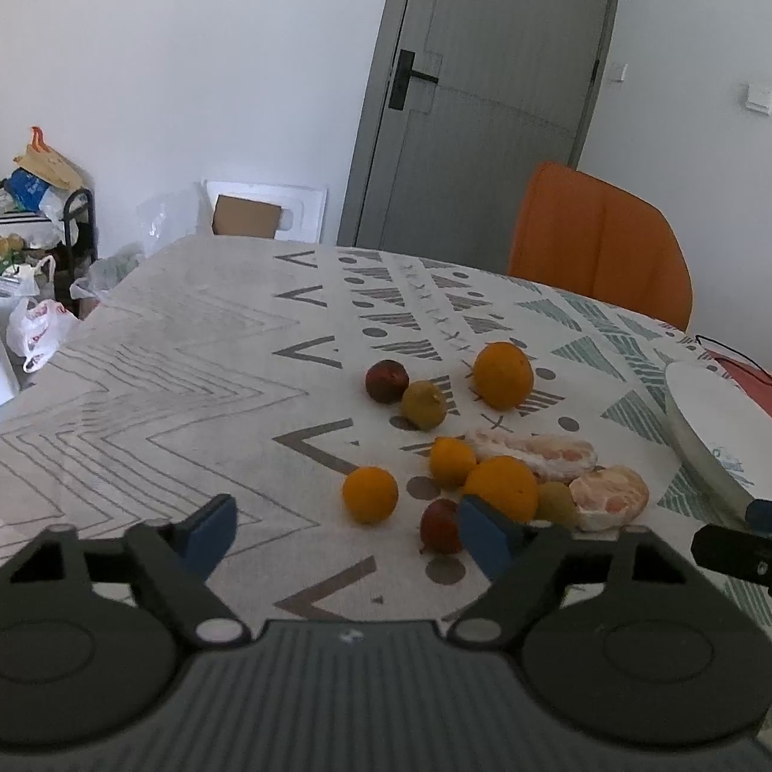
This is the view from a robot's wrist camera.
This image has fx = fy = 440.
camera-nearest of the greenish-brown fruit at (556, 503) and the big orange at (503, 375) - The greenish-brown fruit
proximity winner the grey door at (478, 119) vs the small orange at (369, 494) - The small orange
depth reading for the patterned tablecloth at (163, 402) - 23 centimeters
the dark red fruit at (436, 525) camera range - 18 centimeters
